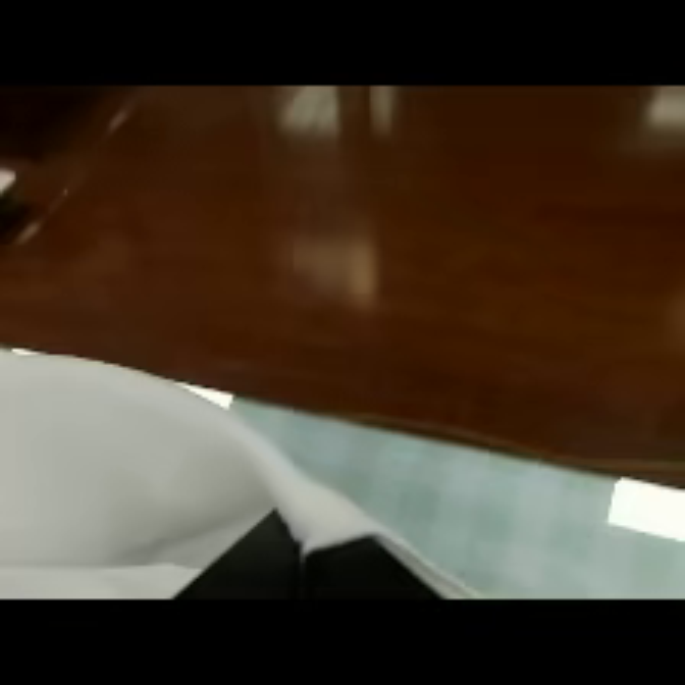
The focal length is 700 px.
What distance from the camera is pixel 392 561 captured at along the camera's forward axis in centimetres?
14.7

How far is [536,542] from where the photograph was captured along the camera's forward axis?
69.7cm

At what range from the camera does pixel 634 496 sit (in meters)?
0.712

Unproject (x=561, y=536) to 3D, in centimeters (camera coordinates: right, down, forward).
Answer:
(26.2, 15.6, 69.9)

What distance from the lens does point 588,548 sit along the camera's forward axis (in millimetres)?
688

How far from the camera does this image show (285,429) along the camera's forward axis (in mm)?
815

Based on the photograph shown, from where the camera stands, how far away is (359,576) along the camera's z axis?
14.1 cm

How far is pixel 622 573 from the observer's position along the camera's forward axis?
2.195 feet

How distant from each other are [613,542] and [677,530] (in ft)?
0.205

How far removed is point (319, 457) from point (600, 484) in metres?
0.296

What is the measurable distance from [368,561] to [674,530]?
65.2 cm

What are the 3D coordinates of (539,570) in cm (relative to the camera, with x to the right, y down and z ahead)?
(23.5, 18.4, 68.1)

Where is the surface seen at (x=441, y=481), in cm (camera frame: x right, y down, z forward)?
(15.4, 10.8, 74.9)

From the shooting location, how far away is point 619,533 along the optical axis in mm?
692

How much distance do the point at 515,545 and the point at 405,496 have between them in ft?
0.393

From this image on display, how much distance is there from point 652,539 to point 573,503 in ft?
0.254

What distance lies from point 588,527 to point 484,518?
10.0 cm

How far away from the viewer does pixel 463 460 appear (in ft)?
2.495
